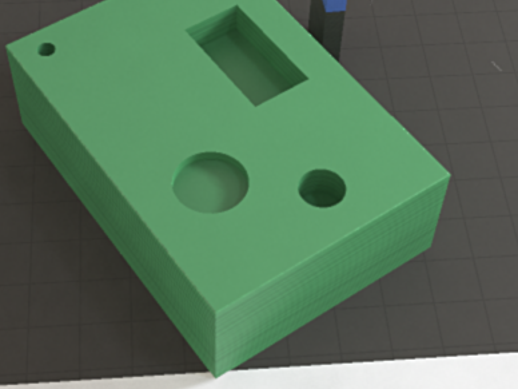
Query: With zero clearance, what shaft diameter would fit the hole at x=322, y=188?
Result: 22 millimeters.
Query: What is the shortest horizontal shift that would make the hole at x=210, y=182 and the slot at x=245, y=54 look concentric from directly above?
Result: 80 millimeters.
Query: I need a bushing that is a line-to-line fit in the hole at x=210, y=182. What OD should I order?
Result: 35 millimeters.
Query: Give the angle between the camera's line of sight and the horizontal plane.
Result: 54°.
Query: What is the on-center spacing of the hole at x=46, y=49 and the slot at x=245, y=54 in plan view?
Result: 97 millimeters.
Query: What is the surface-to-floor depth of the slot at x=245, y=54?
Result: 18 millimeters.
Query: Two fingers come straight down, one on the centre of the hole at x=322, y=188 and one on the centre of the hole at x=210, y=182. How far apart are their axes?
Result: 50 millimeters.
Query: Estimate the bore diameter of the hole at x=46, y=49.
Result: 9 millimeters.
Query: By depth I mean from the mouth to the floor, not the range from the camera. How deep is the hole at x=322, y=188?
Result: 19 millimeters.
